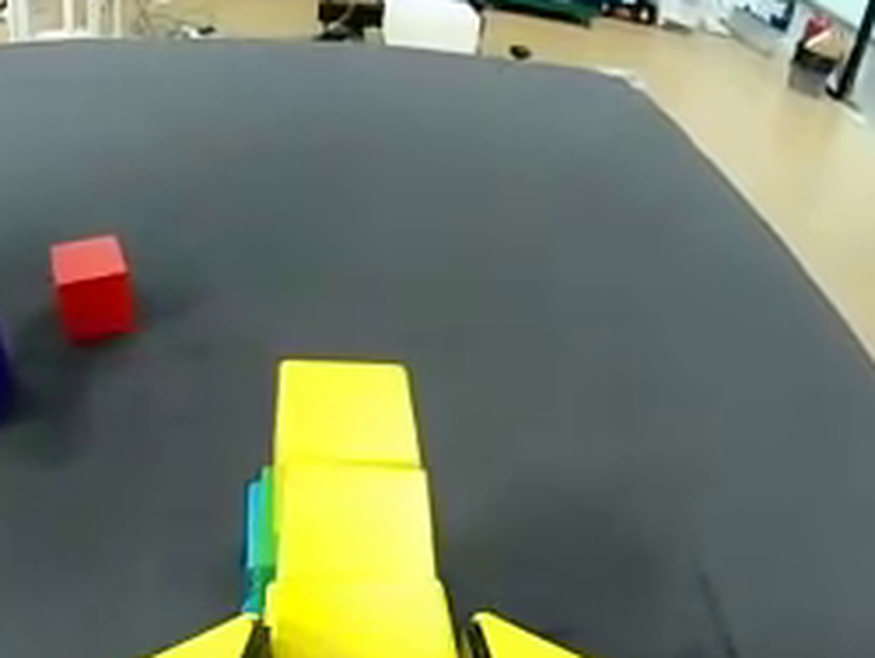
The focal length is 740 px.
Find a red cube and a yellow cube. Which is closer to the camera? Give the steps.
Red cube: pixel (85, 267), depth ≈ 28.5 cm
Yellow cube: pixel (344, 414), depth ≈ 16.2 cm
Depths: 16.2 < 28.5
Answer: yellow cube
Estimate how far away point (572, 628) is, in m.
0.226
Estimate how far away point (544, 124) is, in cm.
52.4
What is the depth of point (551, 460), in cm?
28.1
